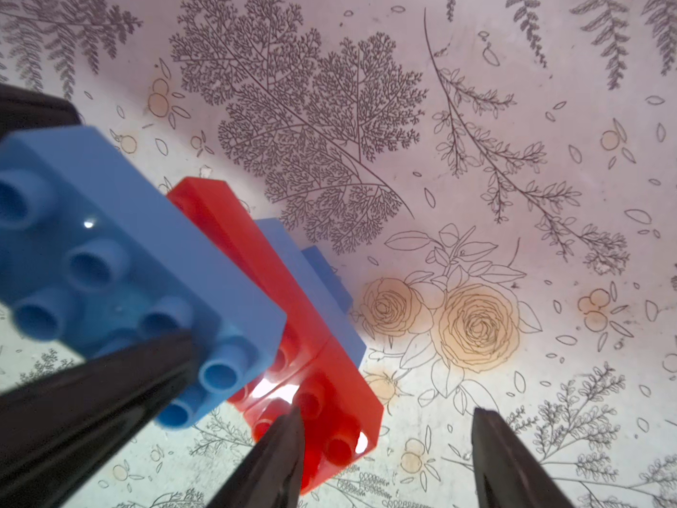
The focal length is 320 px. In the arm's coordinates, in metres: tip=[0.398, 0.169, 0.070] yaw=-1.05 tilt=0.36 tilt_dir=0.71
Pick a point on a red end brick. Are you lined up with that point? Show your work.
Red end brick: at (334, 415)
Where the gripper would land: (405, 352)
Gap right in the picture ≈ -0.021 m
Gap up in the picture ≈ 0.004 m
Picture right, in the arm's axes = (cos(yaw), sin(yaw)) = (cos(-1.05), sin(-1.05)) = (0.498, -0.867)
Picture up, in the arm's axes = (-sin(yaw), cos(yaw)) = (0.867, 0.498)
Move = gap right × picture right + gap up × picture up = -0.021 × (0.498, -0.867) + 0.004 × (0.867, 0.498) = (-0.007, 0.020) m
Goal = tip + move = (0.398, 0.169) + (-0.007, 0.020) = (0.391, 0.189) m
Distance to move = √((-0.007)² + 0.020²) = 0.021 m
Lined up (within 0.02 m)? 0.021 ≥ 0.02, so no
